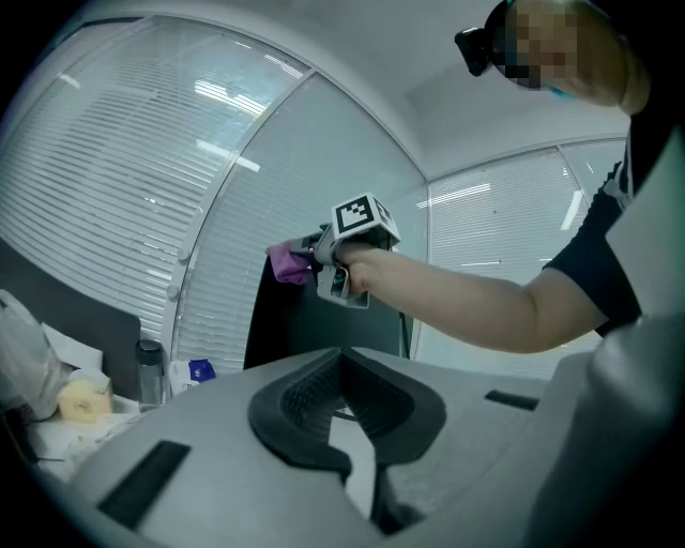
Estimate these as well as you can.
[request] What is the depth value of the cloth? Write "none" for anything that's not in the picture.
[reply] Roughly 11.4 in
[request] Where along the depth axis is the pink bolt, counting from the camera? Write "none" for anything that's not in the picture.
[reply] none
